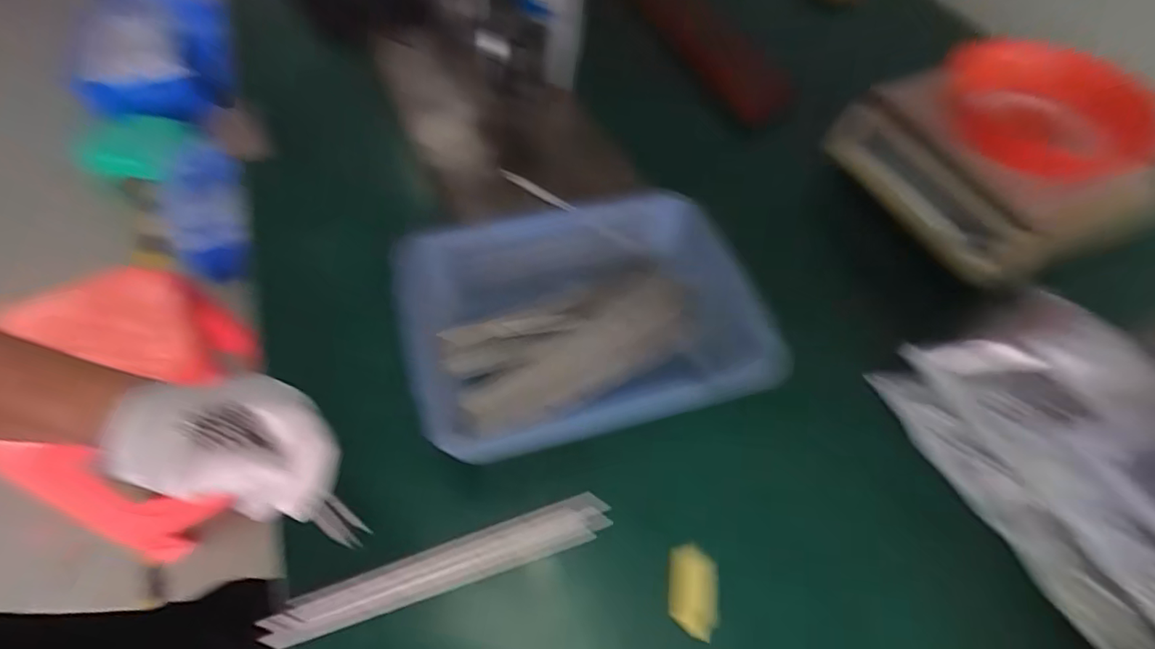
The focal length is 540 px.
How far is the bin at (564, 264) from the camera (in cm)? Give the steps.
Edges: (404, 366), (749, 278)
True size ≈ 34.3 cm
Size in the image = √((749 − 404)² + (366 − 278)²) = 356 px
Distance from the camera = focal length × true size / size in the image = 540 × 34.3 / 356 = 52.0 cm
